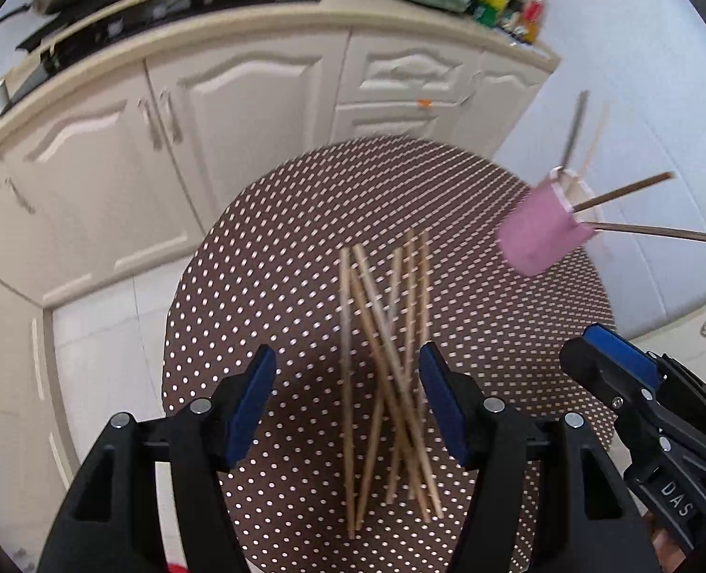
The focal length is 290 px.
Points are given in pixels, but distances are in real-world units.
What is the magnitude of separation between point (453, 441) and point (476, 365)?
0.19 meters

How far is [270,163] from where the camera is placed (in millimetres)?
701

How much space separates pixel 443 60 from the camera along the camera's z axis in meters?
0.55

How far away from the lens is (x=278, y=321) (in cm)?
22.9

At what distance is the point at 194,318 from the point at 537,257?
13.25 inches

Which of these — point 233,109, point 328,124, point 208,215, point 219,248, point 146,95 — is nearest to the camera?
point 219,248

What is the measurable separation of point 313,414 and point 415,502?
0.12 m

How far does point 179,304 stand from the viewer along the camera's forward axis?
0.709 feet

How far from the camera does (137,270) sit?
825mm

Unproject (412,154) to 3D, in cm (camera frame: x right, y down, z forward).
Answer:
(7.6, -16.4, 33.4)

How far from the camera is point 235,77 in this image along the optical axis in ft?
1.39

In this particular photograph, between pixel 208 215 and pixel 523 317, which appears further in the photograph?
pixel 208 215

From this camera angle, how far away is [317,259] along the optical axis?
0.25 metres

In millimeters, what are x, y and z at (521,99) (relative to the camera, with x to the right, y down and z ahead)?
(624, -677, 775)

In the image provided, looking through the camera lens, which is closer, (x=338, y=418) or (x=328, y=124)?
(x=338, y=418)

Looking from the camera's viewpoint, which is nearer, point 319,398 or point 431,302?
point 319,398

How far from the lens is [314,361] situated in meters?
0.22

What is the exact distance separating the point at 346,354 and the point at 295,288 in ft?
0.23

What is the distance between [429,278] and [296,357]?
0.462ft

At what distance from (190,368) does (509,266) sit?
1.088ft

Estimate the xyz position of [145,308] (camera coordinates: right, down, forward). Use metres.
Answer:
(-0.717, 0.086, 0.828)

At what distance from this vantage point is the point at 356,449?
0.20 metres

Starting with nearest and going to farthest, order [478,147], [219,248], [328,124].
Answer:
[219,248] → [328,124] → [478,147]
